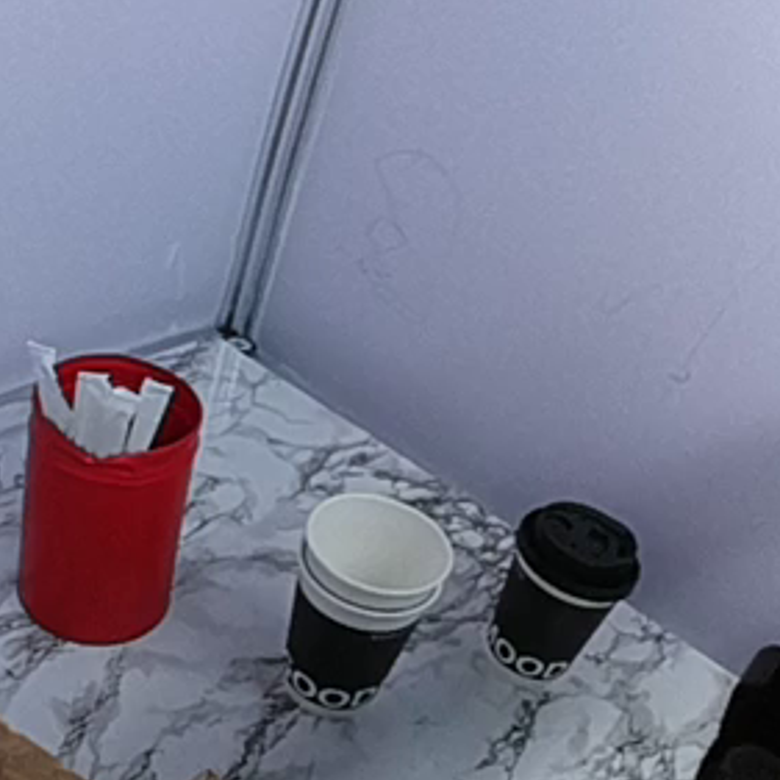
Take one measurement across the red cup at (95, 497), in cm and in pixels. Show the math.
Actual size ≈ 9.7 cm
Opposite edges: (25, 489), (185, 509)
Size in the image = sqrt((185 - 25)^2 + (509 - 489)^2) = 161 px
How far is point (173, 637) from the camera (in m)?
0.60
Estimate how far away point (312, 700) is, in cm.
58.0
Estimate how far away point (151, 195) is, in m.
0.79
